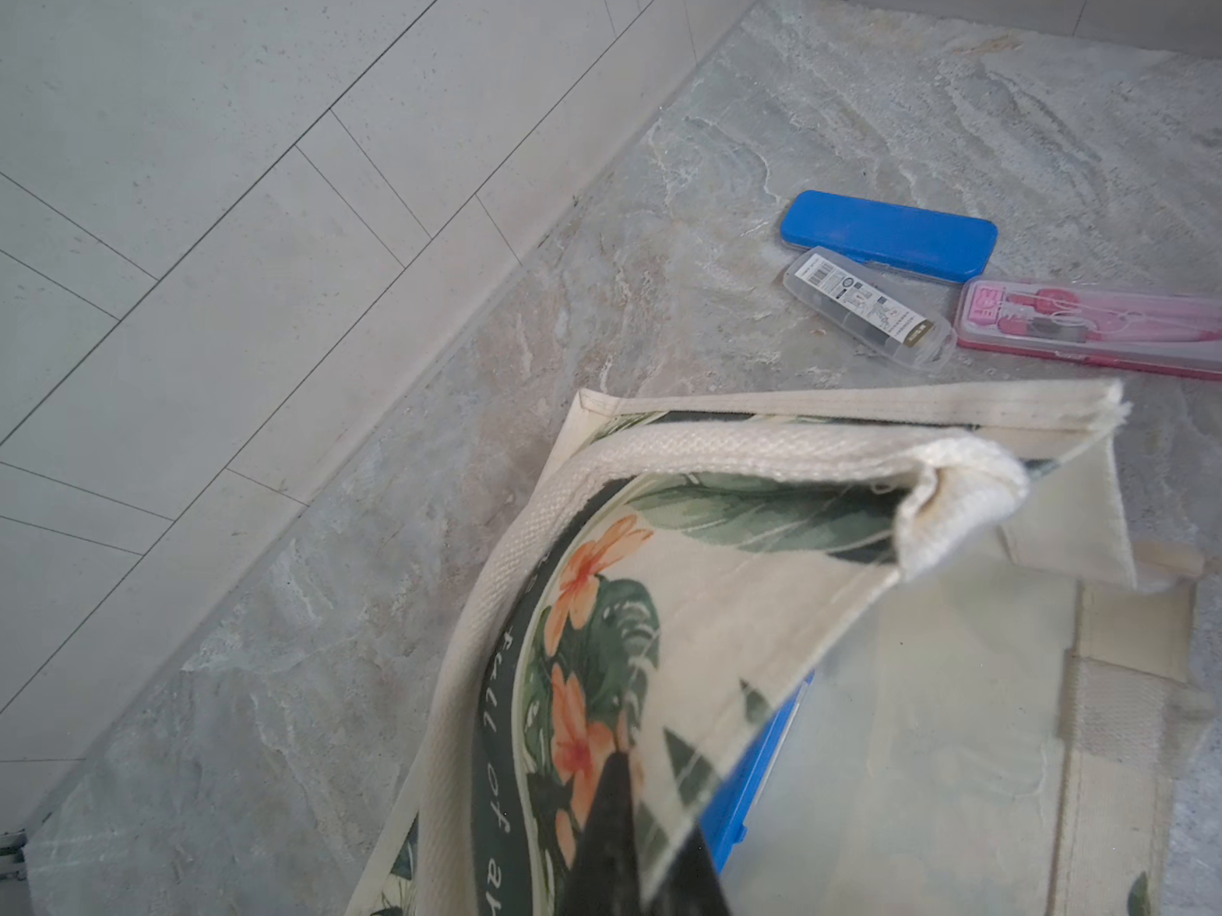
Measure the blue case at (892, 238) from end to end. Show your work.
Real size: about 15.9 cm
Opposite edges: (784, 219), (990, 255)
Size in pixels = sqrt((990 - 784)^2 + (255 - 219)^2) = 209 px
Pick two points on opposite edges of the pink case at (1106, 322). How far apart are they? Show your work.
Real size: about 4.8 cm
Opposite edges: (1101, 365), (1110, 289)
Size in pixels = sqrt((1110 - 1101)^2 + (365 - 289)^2) = 77 px
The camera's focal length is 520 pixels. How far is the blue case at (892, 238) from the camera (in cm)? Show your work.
Distance from the camera = focal length * real size / size in pixels = 520 * 15.9 / 209 = 39.6 cm
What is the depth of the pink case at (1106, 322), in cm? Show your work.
Distance from the camera = focal length * real size / size in pixels = 520 * 4.8 / 77 = 32.4 cm
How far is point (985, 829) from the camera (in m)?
0.27
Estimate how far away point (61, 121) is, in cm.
31.5
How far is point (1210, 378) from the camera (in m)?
0.32
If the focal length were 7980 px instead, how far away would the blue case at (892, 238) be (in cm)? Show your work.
Distance from the camera = focal length * real size / size in pixels = 7980 * 15.9 / 209 = 607.1 cm
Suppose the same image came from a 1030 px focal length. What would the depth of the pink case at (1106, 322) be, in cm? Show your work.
Distance from the camera = focal length * real size / size in pixels = 1030 * 4.8 / 77 = 64.2 cm
